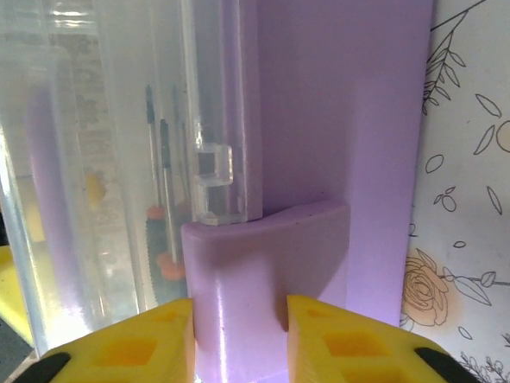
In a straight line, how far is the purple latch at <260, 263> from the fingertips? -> 2cm.
